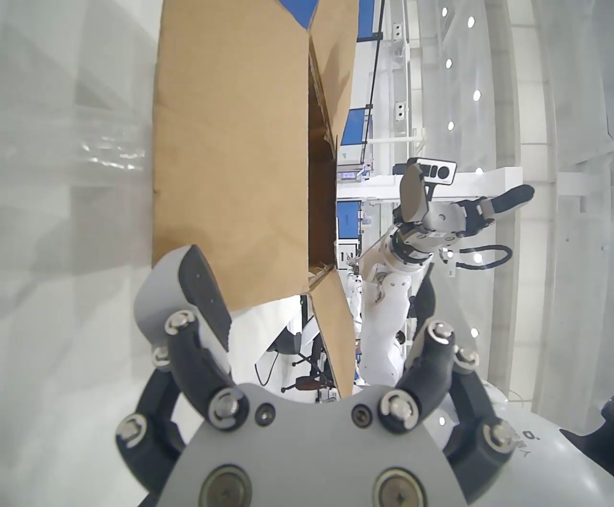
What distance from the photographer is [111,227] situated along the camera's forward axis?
0.183 metres

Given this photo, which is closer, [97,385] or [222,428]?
[222,428]

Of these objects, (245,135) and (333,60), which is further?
(333,60)

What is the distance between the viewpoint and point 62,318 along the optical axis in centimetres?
14.8

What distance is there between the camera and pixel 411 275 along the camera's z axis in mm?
376

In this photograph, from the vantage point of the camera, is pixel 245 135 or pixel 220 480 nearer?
pixel 220 480

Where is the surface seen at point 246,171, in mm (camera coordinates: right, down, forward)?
(-42, -53, 145)

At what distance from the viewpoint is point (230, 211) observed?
13.8cm

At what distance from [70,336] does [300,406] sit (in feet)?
0.645

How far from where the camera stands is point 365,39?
244.5cm

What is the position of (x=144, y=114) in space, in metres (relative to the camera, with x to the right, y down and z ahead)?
(-0.160, -0.132, 0.206)

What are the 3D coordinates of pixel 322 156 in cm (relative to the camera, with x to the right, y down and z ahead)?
(1.6, -17.1, 39.9)

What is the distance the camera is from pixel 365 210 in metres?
6.915

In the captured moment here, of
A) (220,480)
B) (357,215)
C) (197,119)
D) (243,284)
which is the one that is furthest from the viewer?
(357,215)

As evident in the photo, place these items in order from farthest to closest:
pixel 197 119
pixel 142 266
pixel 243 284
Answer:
pixel 142 266 → pixel 243 284 → pixel 197 119

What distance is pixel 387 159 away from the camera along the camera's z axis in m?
5.846

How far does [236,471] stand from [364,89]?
4.125 meters

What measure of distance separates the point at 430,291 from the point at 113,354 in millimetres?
247

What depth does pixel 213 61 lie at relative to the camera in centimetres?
12.3

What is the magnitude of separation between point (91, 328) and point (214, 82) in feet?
0.650

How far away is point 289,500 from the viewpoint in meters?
0.044

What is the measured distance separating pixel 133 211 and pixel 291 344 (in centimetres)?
202.9

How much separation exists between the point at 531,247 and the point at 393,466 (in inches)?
207.68
